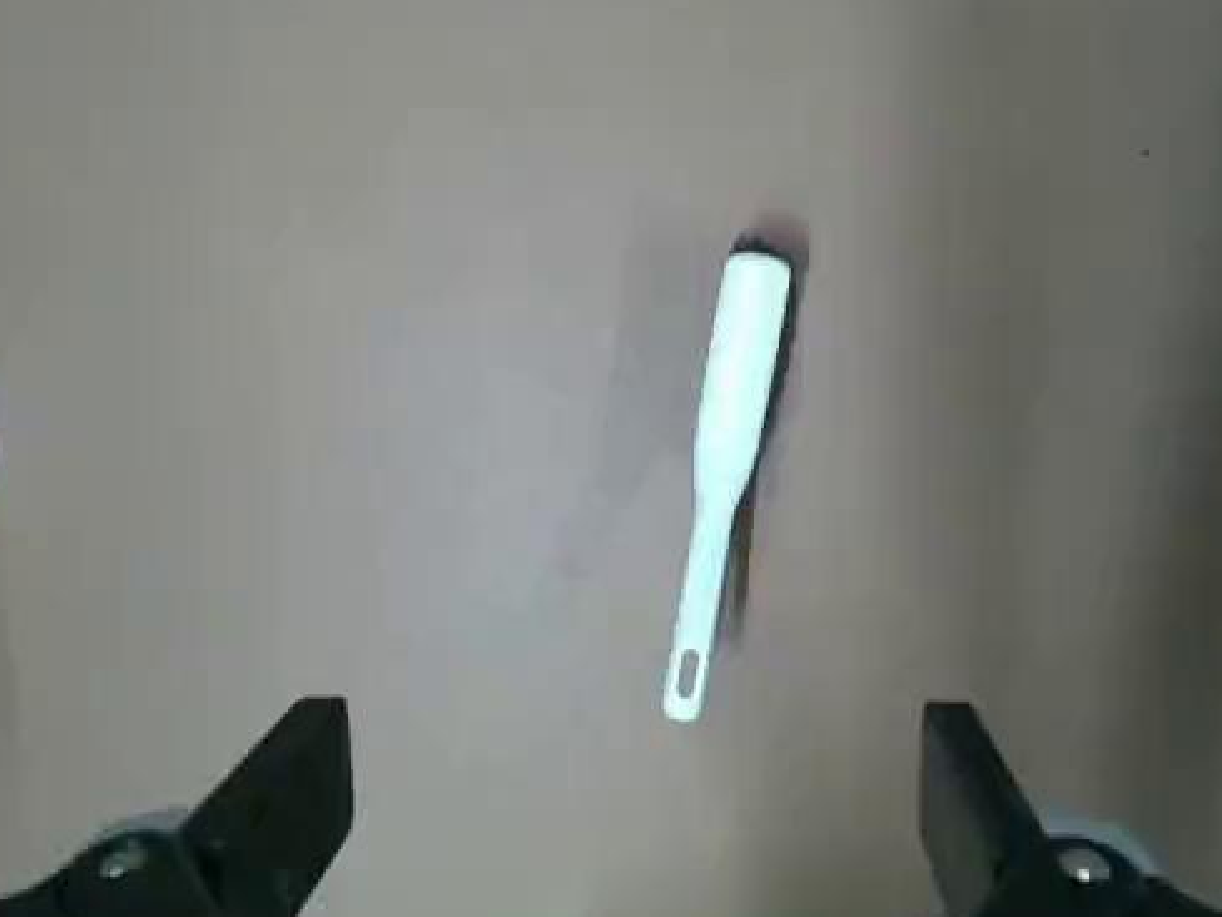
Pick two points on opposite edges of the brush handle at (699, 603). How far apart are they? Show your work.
True size ≈ 12.7 cm
Opposite edges: (680, 721), (715, 508)
Size in pixels = √((715 − 680)² + (721 − 508)²) = 216 px
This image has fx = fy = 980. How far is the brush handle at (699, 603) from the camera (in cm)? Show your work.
Distance from the camera = focal length × true size ÷ size in pixels = 980 × 12.7 ÷ 216 = 57.6 cm
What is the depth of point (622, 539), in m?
0.643
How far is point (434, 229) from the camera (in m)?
0.613
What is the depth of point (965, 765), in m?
0.119
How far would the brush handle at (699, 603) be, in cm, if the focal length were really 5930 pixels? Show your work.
Distance from the camera = focal length × true size ÷ size in pixels = 5930 × 12.7 ÷ 216 = 348.7 cm
